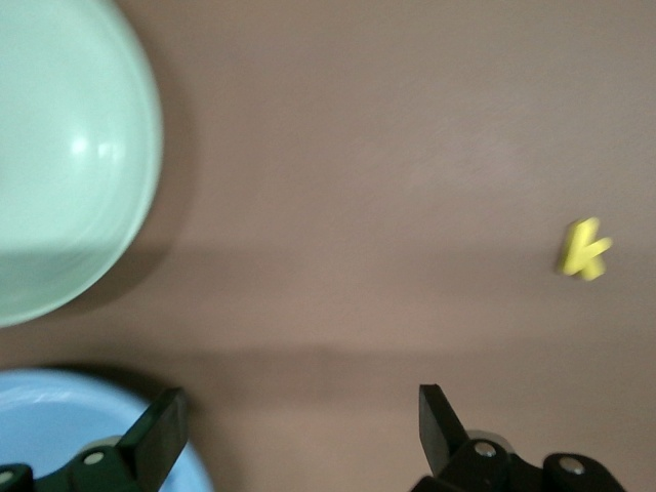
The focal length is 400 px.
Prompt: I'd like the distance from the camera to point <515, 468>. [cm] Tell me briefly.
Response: Measured from the camera, point <515, 468> is 10.0 cm away.

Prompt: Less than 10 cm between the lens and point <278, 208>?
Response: No.

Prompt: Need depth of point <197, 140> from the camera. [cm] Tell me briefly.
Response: Measured from the camera, point <197, 140> is 23.1 cm away.

